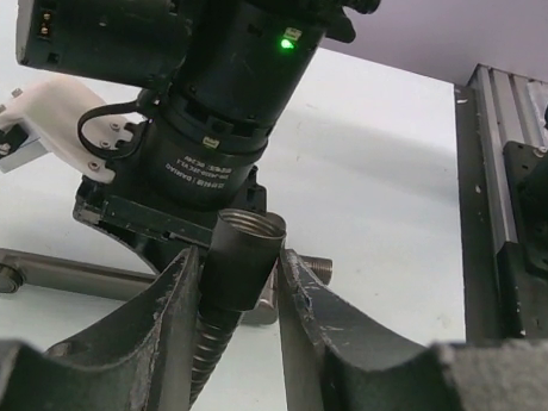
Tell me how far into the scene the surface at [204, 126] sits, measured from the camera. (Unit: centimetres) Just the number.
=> 20.8
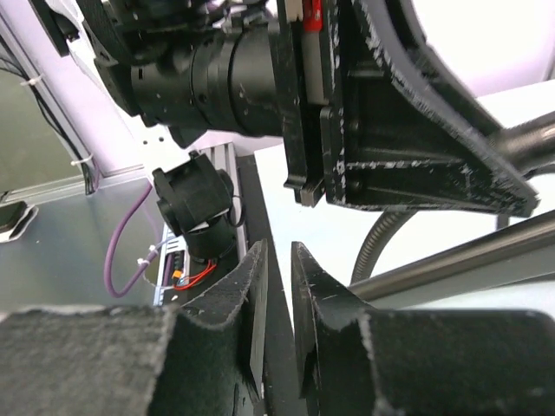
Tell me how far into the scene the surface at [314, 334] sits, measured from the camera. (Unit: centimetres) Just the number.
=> 4.5
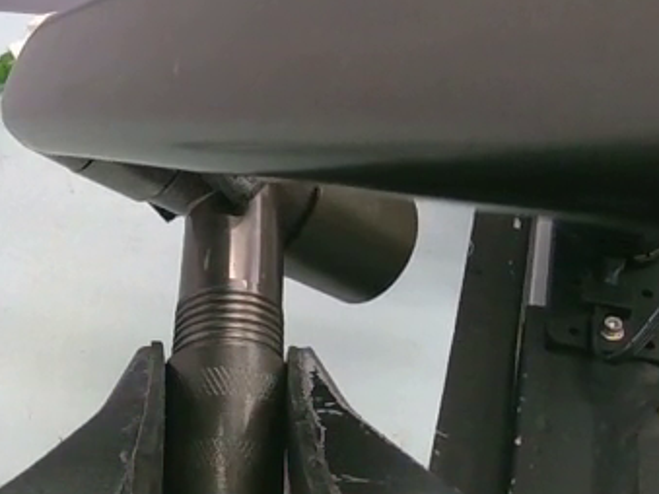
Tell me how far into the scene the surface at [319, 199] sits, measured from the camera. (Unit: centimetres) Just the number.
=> 15.9
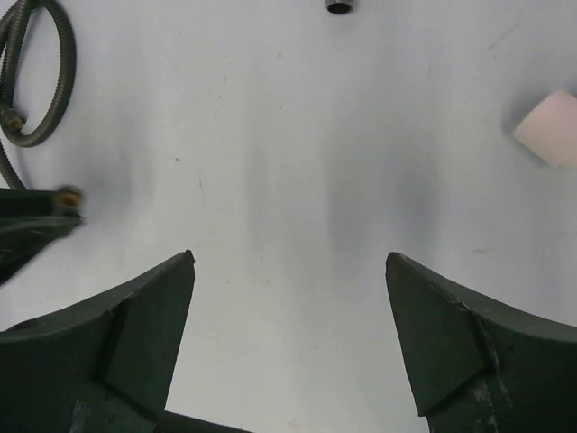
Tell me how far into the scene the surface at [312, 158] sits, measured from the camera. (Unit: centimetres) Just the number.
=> 28.0
